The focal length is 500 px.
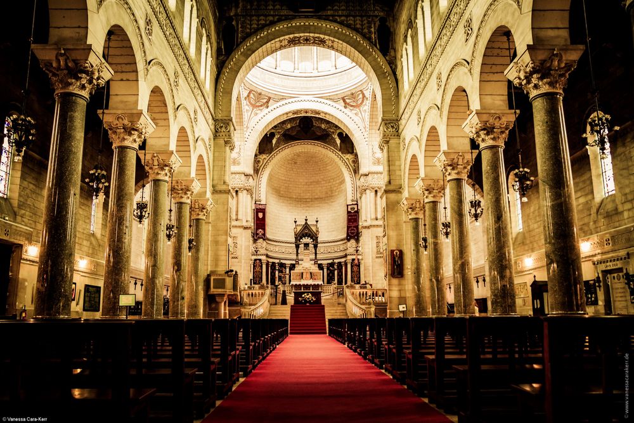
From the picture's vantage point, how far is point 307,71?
35.4 metres

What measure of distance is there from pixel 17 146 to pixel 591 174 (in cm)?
1469

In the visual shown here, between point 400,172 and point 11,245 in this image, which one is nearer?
point 11,245

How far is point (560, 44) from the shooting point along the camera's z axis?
978 cm

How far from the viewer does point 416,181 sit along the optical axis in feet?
68.4

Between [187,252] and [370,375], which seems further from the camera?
[187,252]

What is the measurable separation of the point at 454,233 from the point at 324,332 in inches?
549

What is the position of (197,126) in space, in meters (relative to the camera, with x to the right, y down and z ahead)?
(-4.53, -3.22, 19.00)

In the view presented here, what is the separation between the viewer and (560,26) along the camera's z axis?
982cm

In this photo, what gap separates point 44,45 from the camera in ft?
29.8

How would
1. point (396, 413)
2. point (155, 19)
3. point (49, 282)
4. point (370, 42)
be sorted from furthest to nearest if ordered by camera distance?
point (370, 42) > point (155, 19) > point (49, 282) > point (396, 413)

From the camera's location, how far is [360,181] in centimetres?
3584

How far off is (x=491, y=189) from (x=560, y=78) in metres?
3.25

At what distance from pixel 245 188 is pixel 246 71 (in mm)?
13145

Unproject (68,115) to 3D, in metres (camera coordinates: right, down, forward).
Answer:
(-4.44, -1.71, 8.95)

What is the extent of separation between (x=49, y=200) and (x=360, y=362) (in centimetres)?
730

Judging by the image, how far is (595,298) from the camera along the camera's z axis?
1447cm

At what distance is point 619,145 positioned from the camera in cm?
1365

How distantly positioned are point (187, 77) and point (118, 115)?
595cm

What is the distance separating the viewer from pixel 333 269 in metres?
41.5

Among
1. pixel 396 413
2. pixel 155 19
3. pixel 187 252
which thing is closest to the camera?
pixel 396 413

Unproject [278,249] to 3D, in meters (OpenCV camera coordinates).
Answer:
(-3.30, 3.22, 42.50)

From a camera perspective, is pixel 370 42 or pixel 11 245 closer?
pixel 11 245
